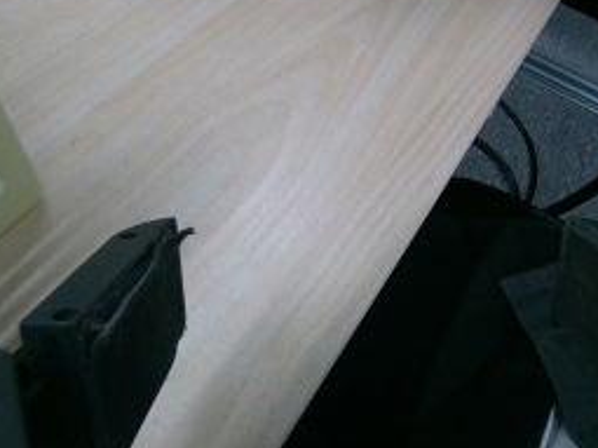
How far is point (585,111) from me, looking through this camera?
135.8 centimetres

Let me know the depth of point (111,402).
6.7 centimetres

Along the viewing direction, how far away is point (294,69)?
19.1 centimetres

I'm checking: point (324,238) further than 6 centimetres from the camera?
Yes

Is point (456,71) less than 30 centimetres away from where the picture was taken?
Yes

